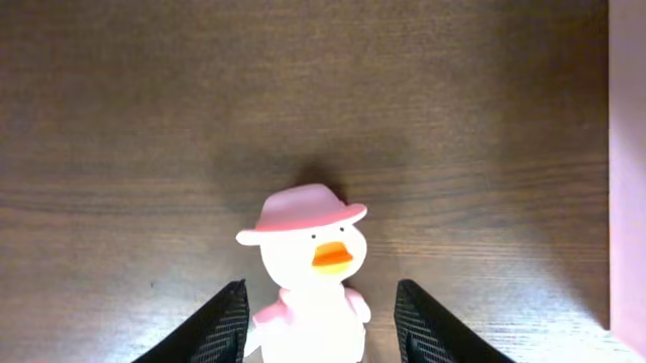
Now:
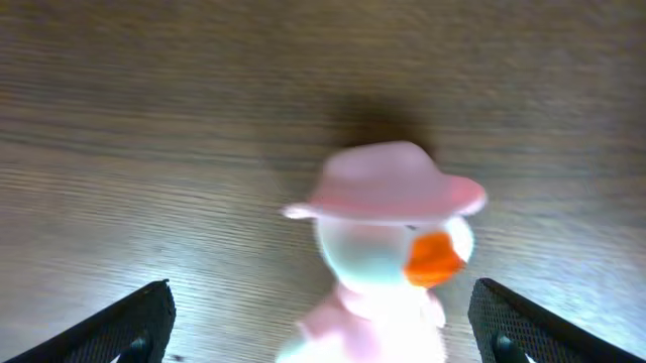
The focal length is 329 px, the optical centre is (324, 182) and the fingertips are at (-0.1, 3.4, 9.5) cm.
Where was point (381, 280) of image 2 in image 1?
[301, 276]
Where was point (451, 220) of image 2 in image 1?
[344, 231]
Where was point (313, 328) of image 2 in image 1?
[260, 318]
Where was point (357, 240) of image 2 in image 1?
[281, 251]
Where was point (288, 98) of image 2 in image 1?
[240, 159]
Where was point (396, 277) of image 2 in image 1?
[309, 272]
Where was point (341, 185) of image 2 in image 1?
[272, 214]
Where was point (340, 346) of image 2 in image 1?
[281, 329]
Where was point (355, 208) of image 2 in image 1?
[279, 230]
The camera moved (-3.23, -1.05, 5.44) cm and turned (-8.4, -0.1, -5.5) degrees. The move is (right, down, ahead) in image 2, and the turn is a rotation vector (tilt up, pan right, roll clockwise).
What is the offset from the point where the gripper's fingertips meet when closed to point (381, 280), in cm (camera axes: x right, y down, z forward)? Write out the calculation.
Same point in image 1: (301, 276)
Lens distortion: small
Corrected for the turn = (301, 276) rotated by (8.4, 0.1, 5.5) degrees = (296, 223)
Parallax in x = 296 - 381 = -85 px
Pixels from centre = 296 - 324 = -28 px
Depth = (focal length * move right - pixels from centre * move ahead) / parallax = (329 * (-3.23) - (-28) * 5.44) / (-85) = (-1062.67 - (-152.32)) / (-85) = -910.35 / (-85) = 10.7 cm
Right of the camera = (x - centre x) * depth / focal length = (381 - 324) * 10.7 / 329 = 1.9 cm
Down from the camera = (y - centre y) * depth / focal length = (280 - 182) * 10.7 / 329 = 3.2 cm
From the fingertips = (right, down, depth) - fingertips = (1.9, 3.2, 10.7) - (-0.1, 3.4, 9.5) = (2.0, -0.2, 1.2) cm
Between the fingers? maybe
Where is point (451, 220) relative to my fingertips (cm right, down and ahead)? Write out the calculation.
Same point in image 1: (344, 231)
Lens distortion: small
Corrected for the turn = (344, 231) rotated by (8.4, 0.1, 5.5) degrees = (342, 184)
Parallax in x = 342 - 451 = -109 px
Pixels from centre = 342 - 324 = 18 px
Depth = (focal length * move right - pixels from centre * move ahead) / parallax = (329 * (-3.23) - 18 * 5.44) / (-109) = (-1062.67 - 97.92) / (-109) = -1160.59 / (-109) = 10.6 cm
Right of the camera = (x - centre x) * depth / focal length = (451 - 324) * 10.6 / 329 = 4.1 cm
Down from the camera = (y - centre y) * depth / focal length = (220 - 182) * 10.6 / 329 = 1.2 cm
From the fingertips = (right, down, depth) - fingertips = (4.1, 1.2, 10.6) - (-0.1, 3.4, 9.5) = (4.2, -2.2, 1.1) cm
Between the fingers? no
